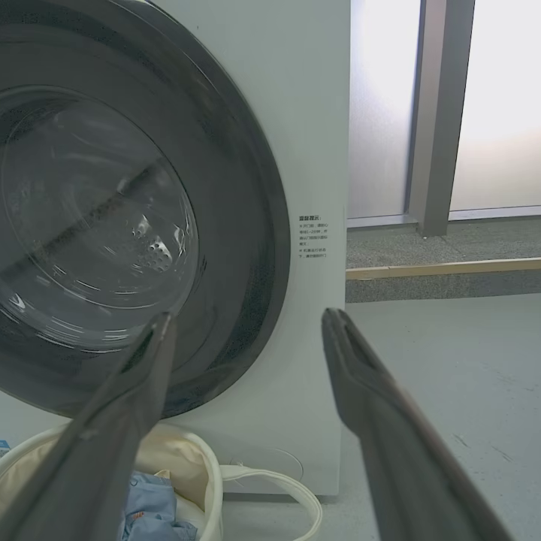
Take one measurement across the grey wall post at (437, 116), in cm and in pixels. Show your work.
Real size ≈ 15.7 cm
Opposite edges: (413, 114), (460, 119)
Apparent size = √((460 − 413)² + (119 − 114)²) = 47 px
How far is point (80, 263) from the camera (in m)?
0.47
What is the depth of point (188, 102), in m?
0.33
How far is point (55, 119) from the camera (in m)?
0.38
